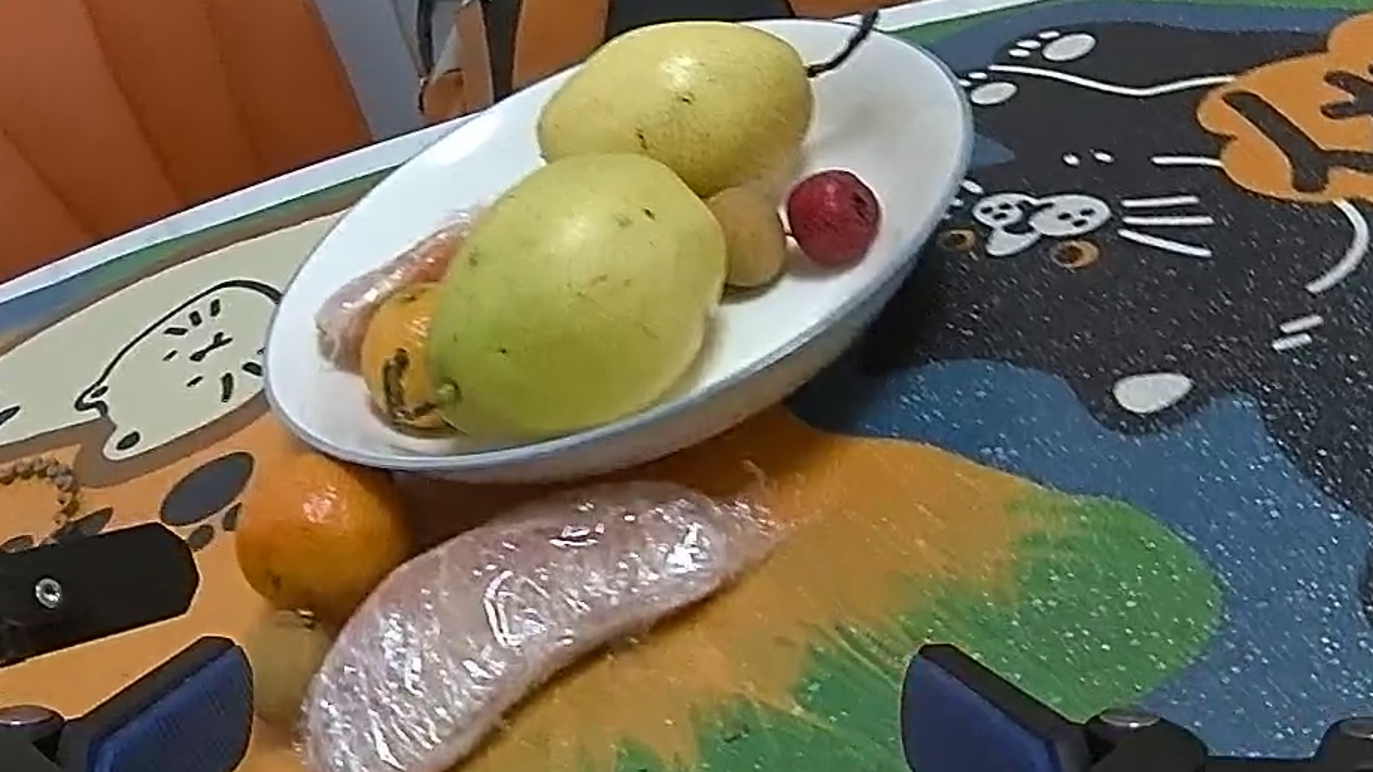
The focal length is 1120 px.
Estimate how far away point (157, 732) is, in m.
0.102
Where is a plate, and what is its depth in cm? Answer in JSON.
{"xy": [892, 118], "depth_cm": 29.6}
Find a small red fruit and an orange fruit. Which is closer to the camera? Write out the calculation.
Small red fruit: at (834, 212), depth ≈ 27.8 cm
Orange fruit: at (319, 535), depth ≈ 24.7 cm
Comparison: 24.7 < 27.8
Closer: orange fruit
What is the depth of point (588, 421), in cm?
24.9
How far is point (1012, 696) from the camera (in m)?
0.106
